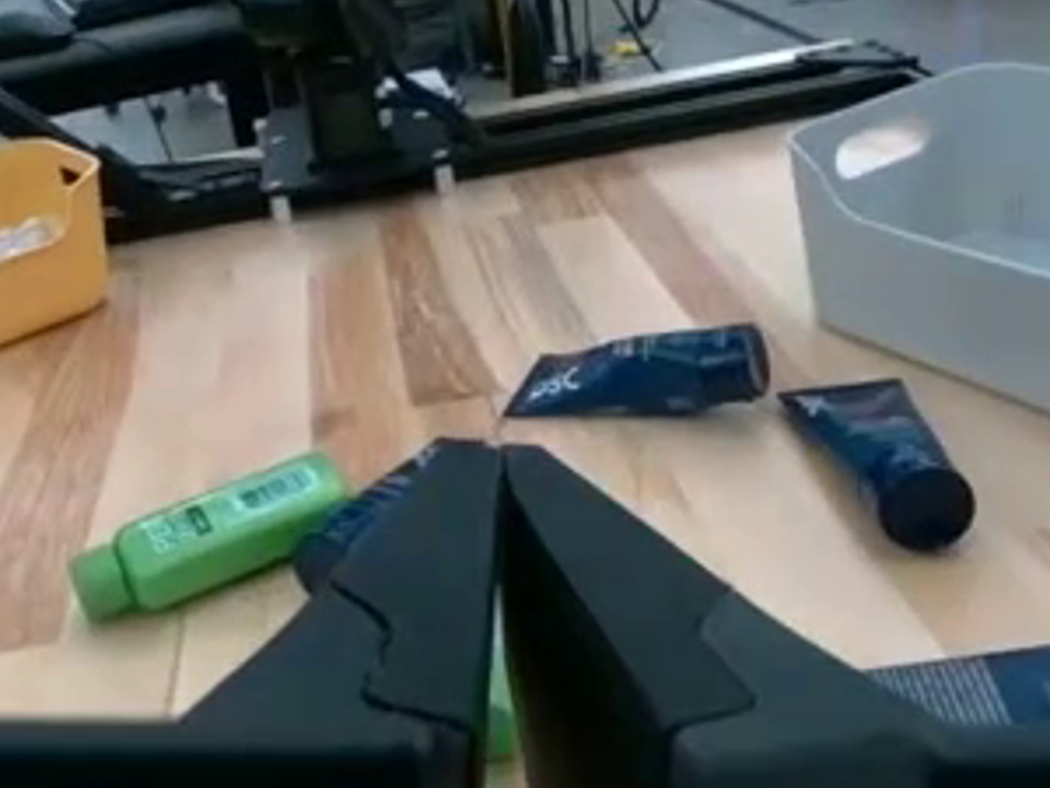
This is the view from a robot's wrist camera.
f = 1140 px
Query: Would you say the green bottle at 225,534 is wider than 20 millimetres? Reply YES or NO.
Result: YES
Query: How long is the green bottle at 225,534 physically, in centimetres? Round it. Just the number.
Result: 10
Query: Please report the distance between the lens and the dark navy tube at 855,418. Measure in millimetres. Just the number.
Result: 388
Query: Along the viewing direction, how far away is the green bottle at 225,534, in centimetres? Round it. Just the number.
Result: 39
